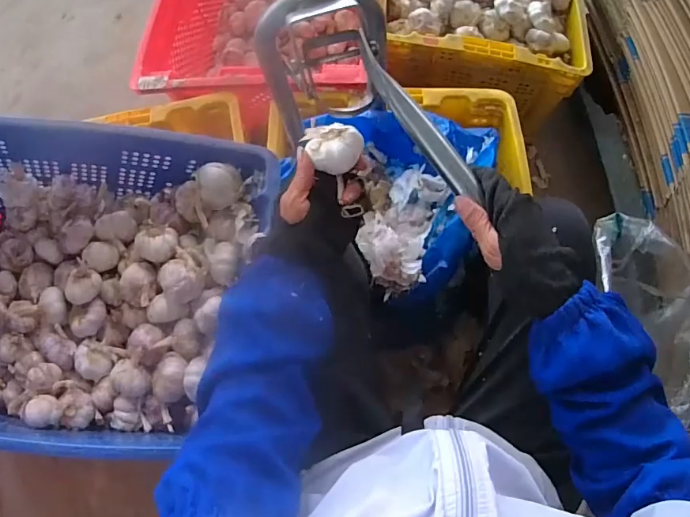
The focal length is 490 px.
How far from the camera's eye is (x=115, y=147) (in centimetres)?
59.1

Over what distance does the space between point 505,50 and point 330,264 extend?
559mm

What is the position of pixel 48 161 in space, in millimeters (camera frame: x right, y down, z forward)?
(-424, -148, 600)

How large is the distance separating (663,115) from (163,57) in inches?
36.25

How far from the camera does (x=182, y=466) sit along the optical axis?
33.3 centimetres

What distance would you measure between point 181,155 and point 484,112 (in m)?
0.469

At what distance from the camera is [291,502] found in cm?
34.2

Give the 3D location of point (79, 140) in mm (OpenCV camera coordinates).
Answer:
(-349, -165, 567)

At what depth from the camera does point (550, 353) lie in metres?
0.351

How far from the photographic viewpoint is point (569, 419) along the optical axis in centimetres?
35.7

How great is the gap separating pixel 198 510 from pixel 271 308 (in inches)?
6.94

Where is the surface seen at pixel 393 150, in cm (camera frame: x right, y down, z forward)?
(7.2, -15.6, 68.9)

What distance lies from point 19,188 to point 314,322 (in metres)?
0.493

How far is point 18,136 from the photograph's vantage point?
0.521 meters

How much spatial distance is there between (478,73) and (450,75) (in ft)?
0.184

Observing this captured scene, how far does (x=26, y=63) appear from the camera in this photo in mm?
1166

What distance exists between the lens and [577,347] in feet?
1.088

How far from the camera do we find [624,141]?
0.854 meters
